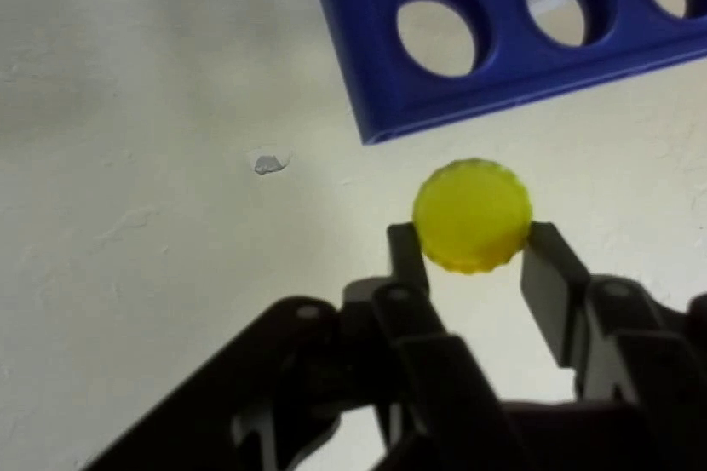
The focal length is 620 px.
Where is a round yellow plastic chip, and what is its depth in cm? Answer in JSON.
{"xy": [470, 211], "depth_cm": 15.9}
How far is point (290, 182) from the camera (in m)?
0.30
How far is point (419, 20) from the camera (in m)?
0.33
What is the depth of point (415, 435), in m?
0.09
